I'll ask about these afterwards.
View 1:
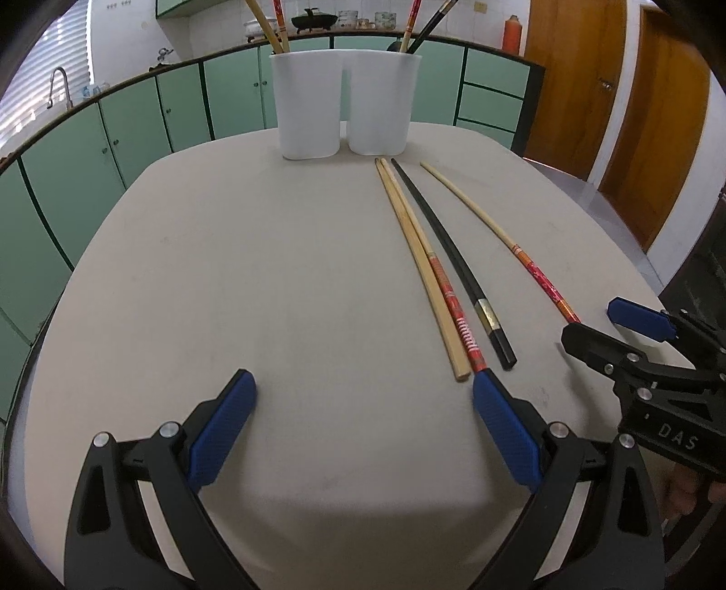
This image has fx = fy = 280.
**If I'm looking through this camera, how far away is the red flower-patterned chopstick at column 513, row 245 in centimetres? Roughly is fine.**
18 cm

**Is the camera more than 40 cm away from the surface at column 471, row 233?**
No

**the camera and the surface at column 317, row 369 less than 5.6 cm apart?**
No

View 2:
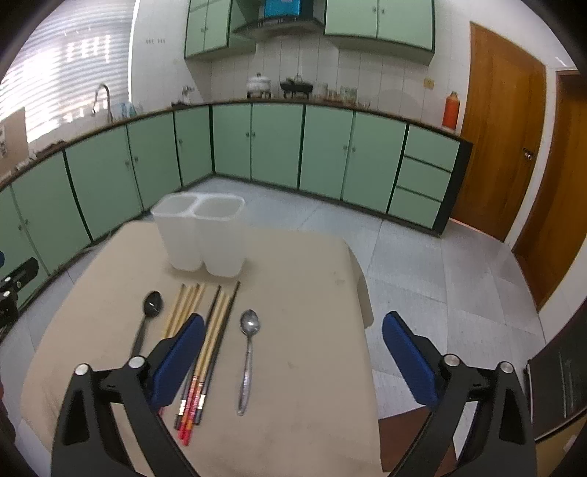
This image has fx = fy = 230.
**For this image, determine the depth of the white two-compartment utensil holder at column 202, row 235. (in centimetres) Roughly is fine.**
32 cm

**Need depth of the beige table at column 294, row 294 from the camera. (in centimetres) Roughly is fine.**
36 cm

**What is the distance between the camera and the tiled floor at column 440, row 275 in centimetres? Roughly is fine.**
116 cm

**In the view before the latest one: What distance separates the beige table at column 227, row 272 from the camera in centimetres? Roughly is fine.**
16 cm

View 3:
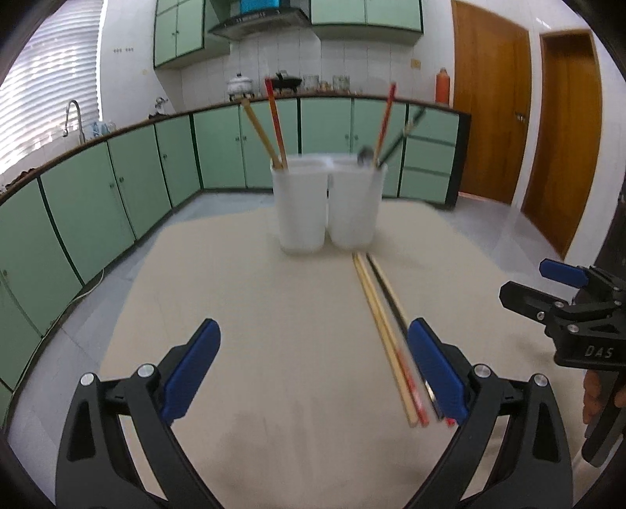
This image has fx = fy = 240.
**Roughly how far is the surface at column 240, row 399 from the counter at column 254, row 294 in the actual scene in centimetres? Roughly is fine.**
13 cm

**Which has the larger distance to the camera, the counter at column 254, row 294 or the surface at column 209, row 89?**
The surface at column 209, row 89

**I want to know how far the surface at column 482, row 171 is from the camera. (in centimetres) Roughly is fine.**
182 cm

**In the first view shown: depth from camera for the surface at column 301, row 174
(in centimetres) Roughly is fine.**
25 cm

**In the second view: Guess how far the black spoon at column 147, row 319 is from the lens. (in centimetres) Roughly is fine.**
29 cm

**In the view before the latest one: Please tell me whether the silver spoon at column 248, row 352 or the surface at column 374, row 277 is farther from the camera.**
The surface at column 374, row 277

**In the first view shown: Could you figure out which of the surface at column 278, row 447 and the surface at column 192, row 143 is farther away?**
The surface at column 192, row 143

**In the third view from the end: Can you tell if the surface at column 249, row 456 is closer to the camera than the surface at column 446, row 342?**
Yes

